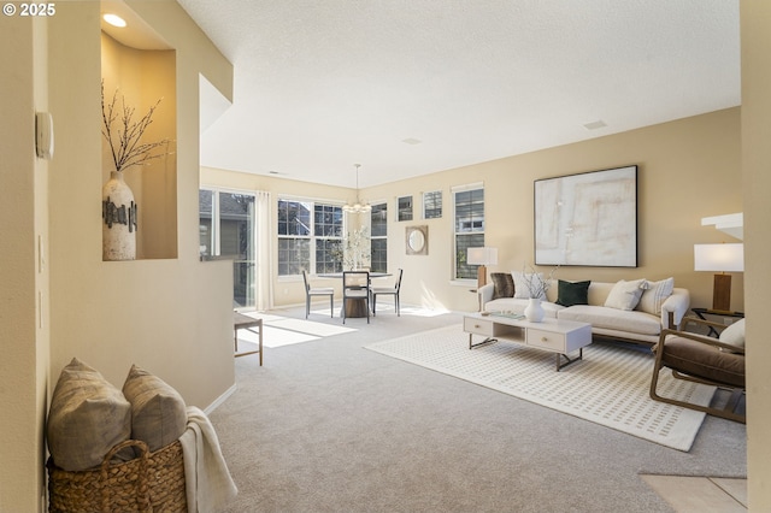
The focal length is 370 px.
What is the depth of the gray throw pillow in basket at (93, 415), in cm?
120.7
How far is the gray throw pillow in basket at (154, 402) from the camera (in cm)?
133.9
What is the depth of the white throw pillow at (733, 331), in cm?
272.3
